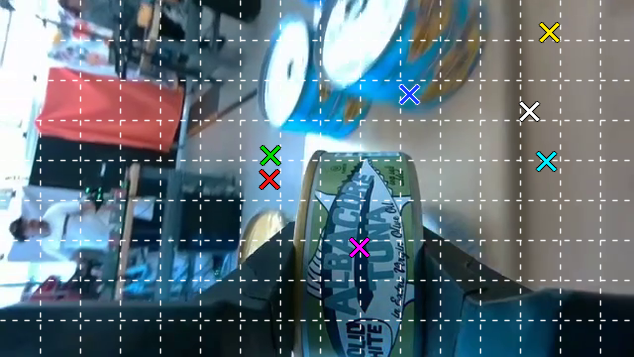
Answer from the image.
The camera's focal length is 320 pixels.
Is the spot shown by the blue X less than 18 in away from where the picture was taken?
yes
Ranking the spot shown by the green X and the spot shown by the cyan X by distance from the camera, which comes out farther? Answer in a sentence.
The spot shown by the green X is deeper.
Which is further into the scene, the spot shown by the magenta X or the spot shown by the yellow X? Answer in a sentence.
The spot shown by the yellow X is farther.
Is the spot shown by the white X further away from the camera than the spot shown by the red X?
no
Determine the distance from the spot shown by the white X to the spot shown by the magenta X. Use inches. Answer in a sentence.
My estimate is 7.2 in.
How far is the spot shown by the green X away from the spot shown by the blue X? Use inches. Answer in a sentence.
It's about 89.7 in.
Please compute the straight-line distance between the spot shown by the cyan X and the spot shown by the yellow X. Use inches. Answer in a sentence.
It's about 3.2 in.
